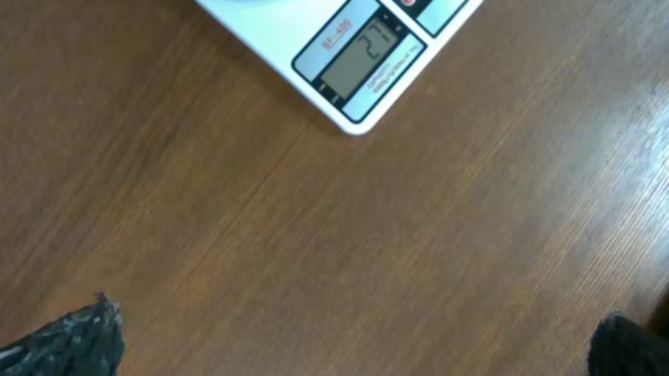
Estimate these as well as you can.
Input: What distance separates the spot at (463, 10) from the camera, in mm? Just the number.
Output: 308
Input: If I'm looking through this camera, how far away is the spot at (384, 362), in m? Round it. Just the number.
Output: 0.32
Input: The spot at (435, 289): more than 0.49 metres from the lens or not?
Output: no
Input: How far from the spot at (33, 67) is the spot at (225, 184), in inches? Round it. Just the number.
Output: 6
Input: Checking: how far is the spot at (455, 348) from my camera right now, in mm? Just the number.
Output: 317
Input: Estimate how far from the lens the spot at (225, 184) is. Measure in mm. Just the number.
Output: 321
